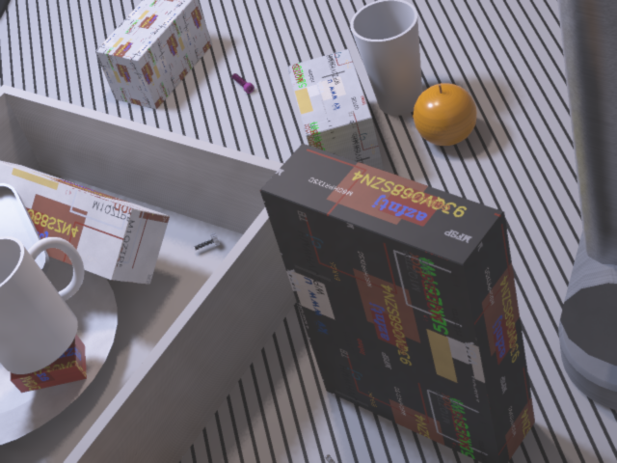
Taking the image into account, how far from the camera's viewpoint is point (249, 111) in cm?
149.8

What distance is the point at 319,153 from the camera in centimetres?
102.6

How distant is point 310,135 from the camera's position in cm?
133.2

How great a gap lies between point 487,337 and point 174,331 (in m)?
0.287

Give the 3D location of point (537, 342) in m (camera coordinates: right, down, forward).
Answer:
(0.208, 0.101, 1.185)

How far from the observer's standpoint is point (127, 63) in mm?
1496

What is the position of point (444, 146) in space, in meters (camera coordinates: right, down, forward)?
(0.145, -0.091, 1.390)

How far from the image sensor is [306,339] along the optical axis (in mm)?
1245

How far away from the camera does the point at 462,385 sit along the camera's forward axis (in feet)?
3.396

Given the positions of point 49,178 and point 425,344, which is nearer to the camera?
point 425,344

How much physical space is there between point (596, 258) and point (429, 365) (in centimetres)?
15.8

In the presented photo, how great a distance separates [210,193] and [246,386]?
8.65 inches

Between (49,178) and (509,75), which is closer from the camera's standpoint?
(49,178)

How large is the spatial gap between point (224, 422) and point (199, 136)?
40.8cm

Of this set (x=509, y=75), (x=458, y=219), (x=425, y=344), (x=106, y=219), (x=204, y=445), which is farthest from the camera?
(x=509, y=75)

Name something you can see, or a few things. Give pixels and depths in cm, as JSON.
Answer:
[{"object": "cup", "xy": [390, 55], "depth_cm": 136.8}, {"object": "mug", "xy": [34, 306], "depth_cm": 116.3}]

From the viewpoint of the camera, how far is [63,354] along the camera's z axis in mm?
1220

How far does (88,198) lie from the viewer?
1.273 metres
